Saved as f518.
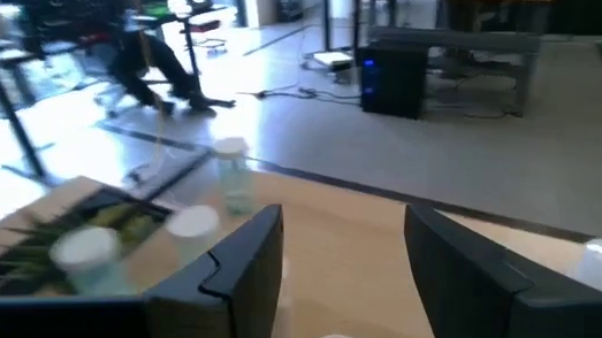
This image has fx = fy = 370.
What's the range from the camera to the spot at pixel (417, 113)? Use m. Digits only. 2.6
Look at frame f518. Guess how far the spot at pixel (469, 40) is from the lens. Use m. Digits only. 2.5
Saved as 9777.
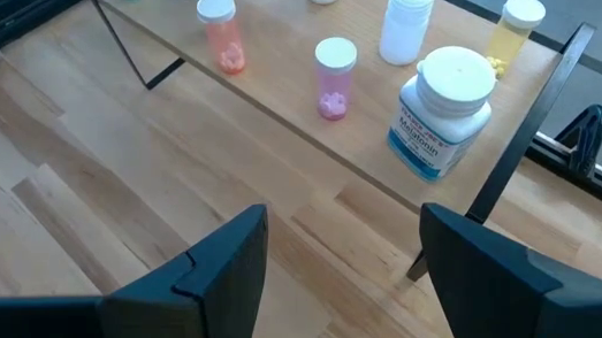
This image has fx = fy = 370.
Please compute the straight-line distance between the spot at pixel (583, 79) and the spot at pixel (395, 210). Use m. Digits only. 1.6
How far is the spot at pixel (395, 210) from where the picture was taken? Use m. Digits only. 0.4
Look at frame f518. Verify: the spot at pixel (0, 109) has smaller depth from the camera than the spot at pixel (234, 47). Yes.
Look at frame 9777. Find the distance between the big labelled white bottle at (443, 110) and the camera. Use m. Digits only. 0.2
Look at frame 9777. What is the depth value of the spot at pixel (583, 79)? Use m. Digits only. 1.5
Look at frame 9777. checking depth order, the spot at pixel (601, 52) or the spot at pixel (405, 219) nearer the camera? spot at pixel (405, 219)
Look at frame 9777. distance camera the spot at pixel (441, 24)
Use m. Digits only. 0.3
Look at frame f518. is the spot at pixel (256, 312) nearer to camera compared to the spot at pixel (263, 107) Yes.
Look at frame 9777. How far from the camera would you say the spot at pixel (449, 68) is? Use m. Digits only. 0.2
